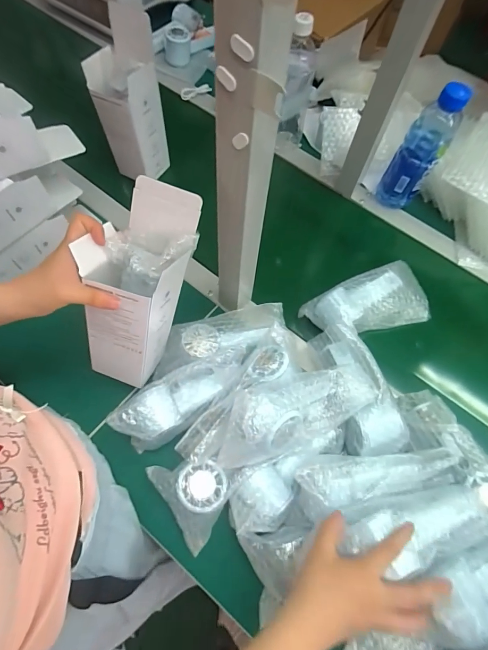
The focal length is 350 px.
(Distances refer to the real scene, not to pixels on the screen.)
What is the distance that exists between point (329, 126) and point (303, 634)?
0.759 metres

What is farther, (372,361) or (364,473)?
(372,361)

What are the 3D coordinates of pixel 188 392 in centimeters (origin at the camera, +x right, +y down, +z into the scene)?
(-7.3, 8.9, 45.9)

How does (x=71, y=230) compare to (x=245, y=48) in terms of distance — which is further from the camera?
(x=71, y=230)

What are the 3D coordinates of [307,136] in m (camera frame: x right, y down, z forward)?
(0.135, -0.403, 0.746)

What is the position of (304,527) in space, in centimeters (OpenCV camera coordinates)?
(6.9, 23.1, 39.9)

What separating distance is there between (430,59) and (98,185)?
1391 mm

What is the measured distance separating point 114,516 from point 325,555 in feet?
0.721

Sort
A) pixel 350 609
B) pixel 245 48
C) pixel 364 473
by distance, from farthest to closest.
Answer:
1. pixel 364 473
2. pixel 350 609
3. pixel 245 48

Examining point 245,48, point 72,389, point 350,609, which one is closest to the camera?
point 245,48

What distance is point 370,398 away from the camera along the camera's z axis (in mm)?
448

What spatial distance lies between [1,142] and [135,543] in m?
0.515

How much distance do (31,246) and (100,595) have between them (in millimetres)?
473

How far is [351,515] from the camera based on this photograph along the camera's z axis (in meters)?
0.377

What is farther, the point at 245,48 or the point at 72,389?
the point at 72,389

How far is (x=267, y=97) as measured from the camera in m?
0.241

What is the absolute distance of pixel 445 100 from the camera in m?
0.515

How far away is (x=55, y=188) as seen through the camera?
555 millimetres

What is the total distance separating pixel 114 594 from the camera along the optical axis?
333 mm

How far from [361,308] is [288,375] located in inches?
6.55

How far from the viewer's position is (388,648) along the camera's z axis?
1.144 ft

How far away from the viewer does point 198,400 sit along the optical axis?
46.6 cm

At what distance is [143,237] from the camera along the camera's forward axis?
1.232 feet
